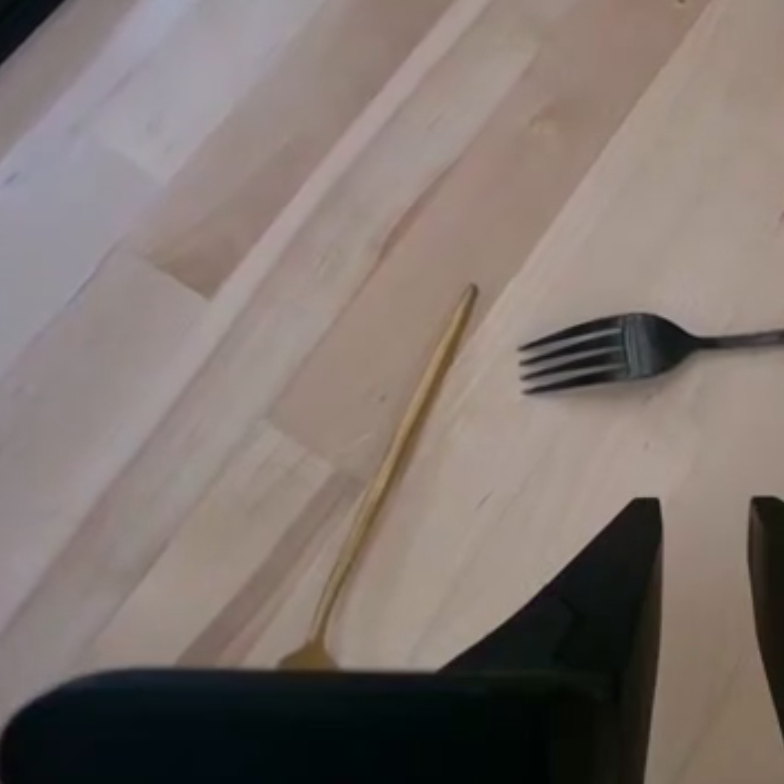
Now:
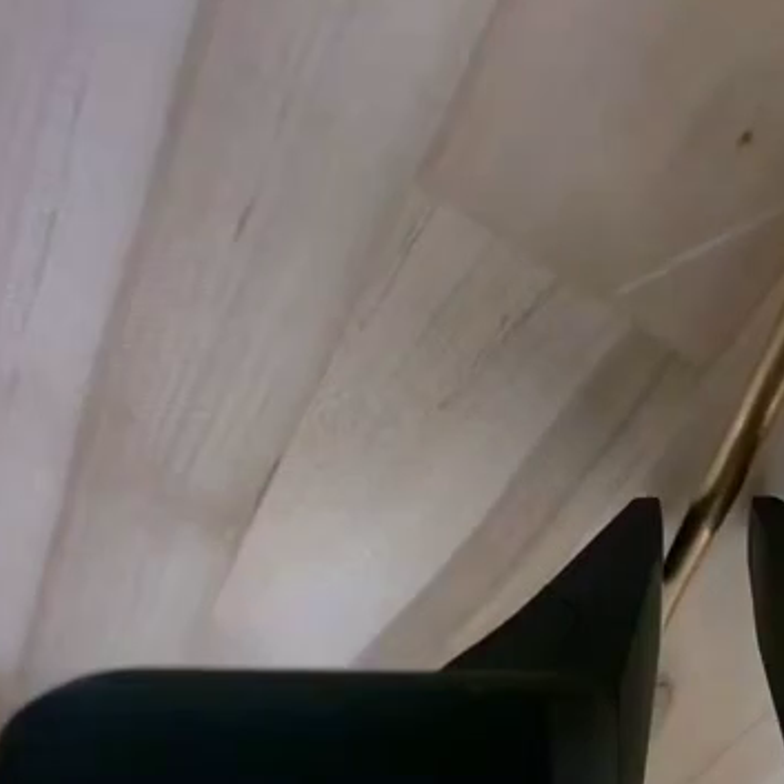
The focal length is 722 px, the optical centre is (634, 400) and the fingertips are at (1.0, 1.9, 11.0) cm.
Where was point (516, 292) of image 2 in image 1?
[289, 457]
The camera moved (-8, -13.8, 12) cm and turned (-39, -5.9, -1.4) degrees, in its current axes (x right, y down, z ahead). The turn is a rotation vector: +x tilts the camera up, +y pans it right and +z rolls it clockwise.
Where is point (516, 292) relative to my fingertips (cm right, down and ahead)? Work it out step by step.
Same point in image 1: (289, 457)
Lens distortion: small
Corrected for the turn = (289, 457) rotated by (39, 5.9, 1.4) degrees = (323, -95)
Disparity in y = -95 - 292 = -387 px
Pixels from centre = -95 - 400 = -495 px
Depth = (focal length · move down - pixels from centre · move ahead) / disparity = (722 · (-13.8) - (-495) · 12) / (-387) = (-9963.6 - (-5940)) / (-387) = -4023.6 / (-387) = 10.4 cm
Right of the camera = (x - centre x) · depth / focal length = (516 - 634) · 10.4 / 722 = -1.7 cm
Down from the camera = (y - centre y) · depth / focal length = (292 - 400) · 10.4 / 722 = -1.6 cm
From the fingertips = (right, down, depth) - fingertips = (-1.7, -1.6, 10.4) - (1.0, 1.9, 11.0) = (-2.7, -3.5, -0.6) cm
Between the fingers? no
